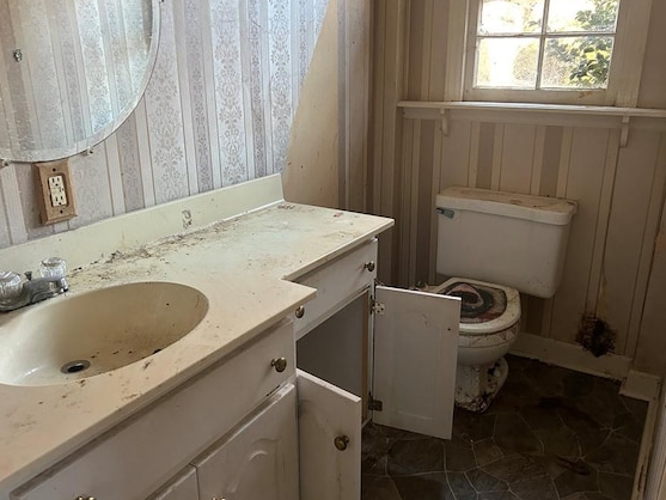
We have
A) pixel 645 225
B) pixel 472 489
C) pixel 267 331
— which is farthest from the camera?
pixel 645 225

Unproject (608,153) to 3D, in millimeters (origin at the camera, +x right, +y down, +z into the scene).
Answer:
(1053, -369, 2109)

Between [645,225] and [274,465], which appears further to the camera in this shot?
[645,225]

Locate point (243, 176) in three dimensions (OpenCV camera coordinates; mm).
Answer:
(-292, -240, 1784)

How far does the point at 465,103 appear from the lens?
2.29 meters

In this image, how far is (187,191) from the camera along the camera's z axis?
5.24 ft

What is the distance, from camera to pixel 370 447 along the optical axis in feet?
6.32

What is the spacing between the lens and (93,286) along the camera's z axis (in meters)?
1.20

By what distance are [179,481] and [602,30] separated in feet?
6.77

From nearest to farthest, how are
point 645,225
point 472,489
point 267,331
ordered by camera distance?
point 267,331 < point 472,489 < point 645,225

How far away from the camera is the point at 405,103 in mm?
2395

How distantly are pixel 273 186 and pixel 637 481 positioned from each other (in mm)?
1492

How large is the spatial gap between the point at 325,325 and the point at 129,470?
1046 mm

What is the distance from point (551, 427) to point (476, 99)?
1336 mm

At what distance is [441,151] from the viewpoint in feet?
8.02

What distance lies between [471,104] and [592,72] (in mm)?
457

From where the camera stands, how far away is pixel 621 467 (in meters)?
1.83

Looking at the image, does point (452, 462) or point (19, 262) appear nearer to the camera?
point (19, 262)

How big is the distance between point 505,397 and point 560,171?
36.6 inches

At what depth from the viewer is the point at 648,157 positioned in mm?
2042

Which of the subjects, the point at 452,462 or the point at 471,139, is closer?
the point at 452,462

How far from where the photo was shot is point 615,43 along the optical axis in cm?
202

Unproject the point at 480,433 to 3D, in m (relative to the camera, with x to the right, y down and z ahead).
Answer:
(0.53, 0.66, 2.00)
